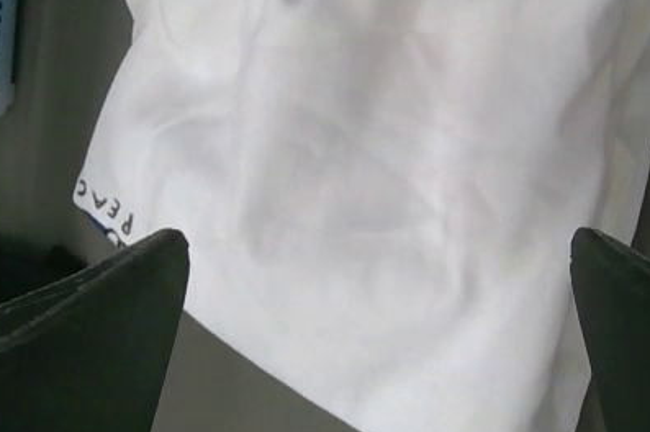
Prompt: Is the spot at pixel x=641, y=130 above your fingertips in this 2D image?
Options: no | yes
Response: yes

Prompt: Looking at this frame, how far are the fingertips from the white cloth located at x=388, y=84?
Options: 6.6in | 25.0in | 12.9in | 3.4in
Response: 3.4in

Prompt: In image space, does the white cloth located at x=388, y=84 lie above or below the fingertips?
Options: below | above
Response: above

